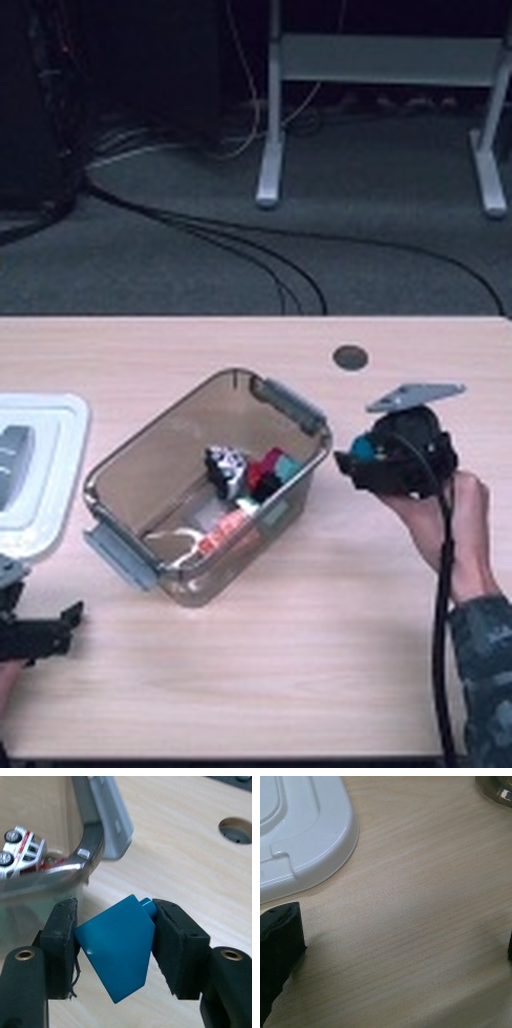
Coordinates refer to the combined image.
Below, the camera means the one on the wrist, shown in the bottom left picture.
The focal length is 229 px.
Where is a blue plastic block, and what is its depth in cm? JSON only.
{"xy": [117, 949], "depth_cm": 9.0}
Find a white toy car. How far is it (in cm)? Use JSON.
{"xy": [19, 848], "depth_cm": 22.3}
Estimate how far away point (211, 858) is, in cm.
26.8
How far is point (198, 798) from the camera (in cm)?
32.3
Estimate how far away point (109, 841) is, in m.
0.15
